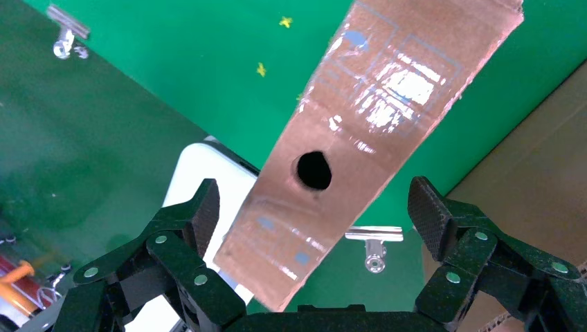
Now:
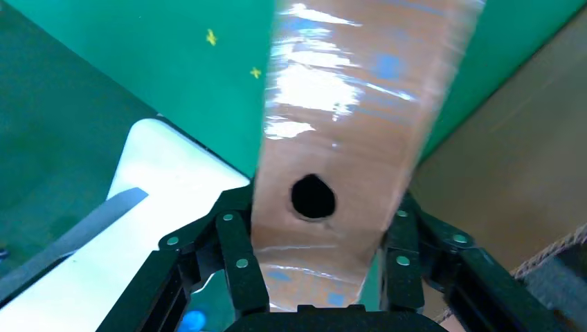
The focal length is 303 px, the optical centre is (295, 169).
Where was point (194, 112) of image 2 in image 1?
[244, 136]
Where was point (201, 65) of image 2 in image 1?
[251, 94]
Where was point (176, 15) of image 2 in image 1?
[230, 52]
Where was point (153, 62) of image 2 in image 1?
[209, 93]
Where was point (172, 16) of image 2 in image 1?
[226, 53]
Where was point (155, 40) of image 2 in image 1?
[211, 74]
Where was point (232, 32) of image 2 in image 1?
[279, 64]
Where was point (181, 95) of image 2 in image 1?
[233, 121]
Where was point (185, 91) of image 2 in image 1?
[237, 118]
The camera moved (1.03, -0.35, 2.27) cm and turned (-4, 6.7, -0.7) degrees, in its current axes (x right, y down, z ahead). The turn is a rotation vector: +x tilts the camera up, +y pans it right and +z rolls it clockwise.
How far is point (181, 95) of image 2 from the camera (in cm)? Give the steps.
Match in image 1: (233, 121)
Lens distortion: small
Without the rotation = (233, 121) rotated by (4, -6.7, 0.7) degrees = (195, 96)
Parallax in x = 195 - 181 = 14 px
Pixels from centre = 195 - 295 = -100 px
Depth = (focal length * move right - pixels from centre * move ahead) / parallax = (303 * 1.03 - (-100) * 2.27) / 14 = (312.09 - (-227)) / 14 = 539.09 / 14 = 38.5 cm
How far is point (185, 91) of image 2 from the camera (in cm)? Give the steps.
Match in image 1: (237, 118)
Lens distortion: small
Without the rotation = (237, 118) rotated by (4, -6.7, 0.7) degrees = (199, 93)
Parallax in x = 199 - 185 = 14 px
Pixels from centre = 199 - 295 = -96 px
Depth = (focal length * move right - pixels from centre * move ahead) / parallax = (303 * 1.03 - (-96) * 2.27) / 14 = (312.09 - (-217.92)) / 14 = 530.01 / 14 = 37.9 cm
